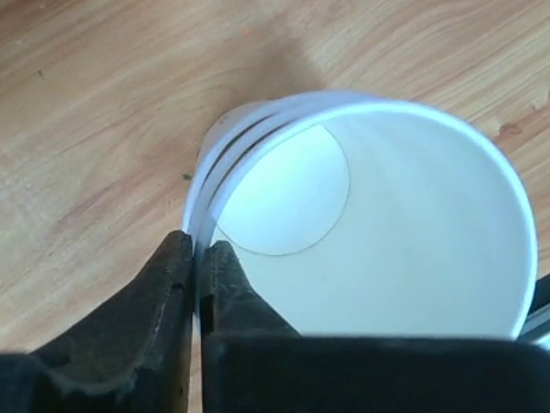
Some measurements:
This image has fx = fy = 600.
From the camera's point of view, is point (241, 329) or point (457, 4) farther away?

Point (457, 4).

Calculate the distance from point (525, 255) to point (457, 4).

About 15.7 centimeters.

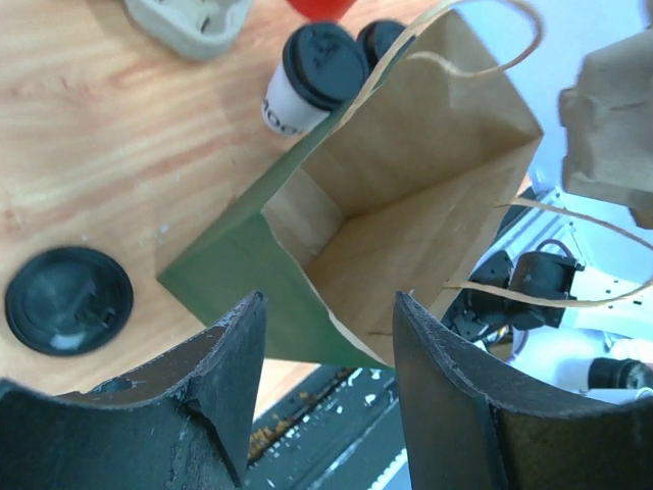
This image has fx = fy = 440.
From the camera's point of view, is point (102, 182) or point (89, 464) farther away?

Point (102, 182).

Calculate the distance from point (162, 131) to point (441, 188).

About 28.2 centimeters.

